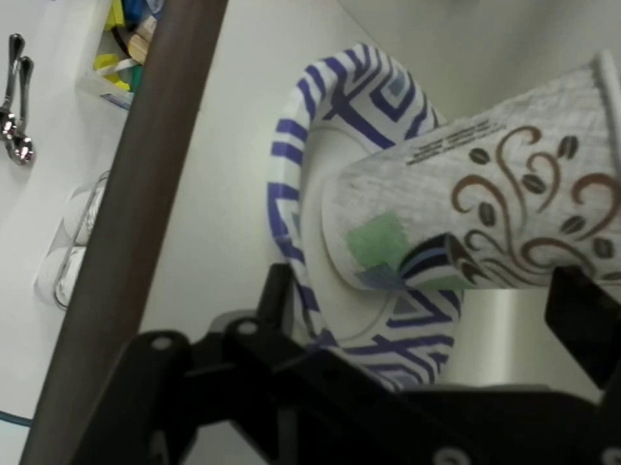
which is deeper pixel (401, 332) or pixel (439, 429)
Pixel (401, 332).

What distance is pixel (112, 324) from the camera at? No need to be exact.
16 cm.

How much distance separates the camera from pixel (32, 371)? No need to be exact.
72 cm.

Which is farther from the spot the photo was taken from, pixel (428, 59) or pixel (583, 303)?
Pixel (428, 59).

